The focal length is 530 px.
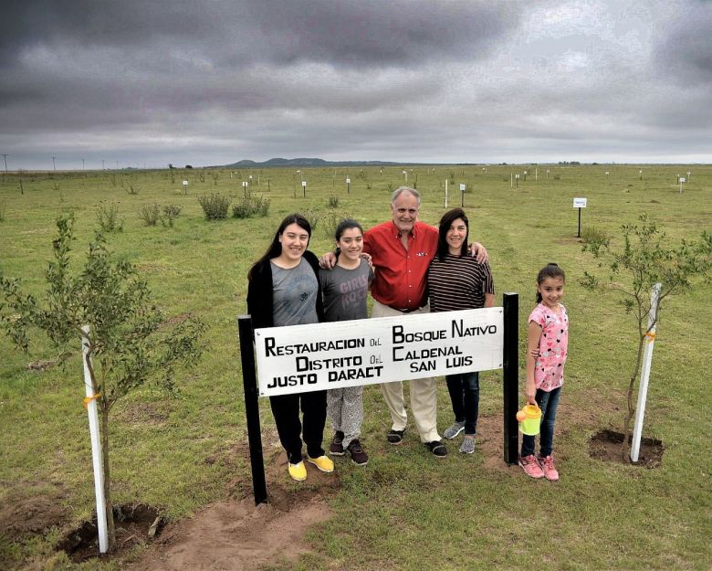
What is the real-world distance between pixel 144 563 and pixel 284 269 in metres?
2.15

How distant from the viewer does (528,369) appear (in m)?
4.01

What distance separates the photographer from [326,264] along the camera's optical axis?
13.4 ft

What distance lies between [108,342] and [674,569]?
12.6ft

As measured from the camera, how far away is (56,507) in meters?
4.04

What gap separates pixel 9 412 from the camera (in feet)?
18.3

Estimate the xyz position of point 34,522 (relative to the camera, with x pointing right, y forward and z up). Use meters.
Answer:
(-2.36, 3.86, -1.73)

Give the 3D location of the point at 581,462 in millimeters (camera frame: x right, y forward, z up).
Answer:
(1925, 4504, -1515)

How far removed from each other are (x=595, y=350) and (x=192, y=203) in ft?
77.8

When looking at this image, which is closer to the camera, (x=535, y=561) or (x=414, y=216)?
(x=535, y=561)

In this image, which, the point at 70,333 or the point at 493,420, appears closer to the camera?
the point at 70,333

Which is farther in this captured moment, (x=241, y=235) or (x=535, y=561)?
(x=241, y=235)

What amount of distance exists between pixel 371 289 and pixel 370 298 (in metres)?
5.12

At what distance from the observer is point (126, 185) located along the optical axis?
1731 inches

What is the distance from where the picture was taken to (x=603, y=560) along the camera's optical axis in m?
3.39

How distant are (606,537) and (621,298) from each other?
22.3 feet

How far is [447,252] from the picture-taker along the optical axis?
166 inches

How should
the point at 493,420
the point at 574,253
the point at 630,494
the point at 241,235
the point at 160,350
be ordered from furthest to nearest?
the point at 241,235
the point at 574,253
the point at 160,350
the point at 493,420
the point at 630,494

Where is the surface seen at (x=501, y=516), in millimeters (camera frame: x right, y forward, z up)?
(1060, 3832, -1681)

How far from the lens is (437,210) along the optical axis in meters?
22.7

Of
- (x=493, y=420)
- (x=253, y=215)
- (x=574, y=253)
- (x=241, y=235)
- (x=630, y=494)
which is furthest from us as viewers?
(x=253, y=215)

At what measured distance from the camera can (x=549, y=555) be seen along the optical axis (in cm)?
345

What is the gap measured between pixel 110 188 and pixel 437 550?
141 feet
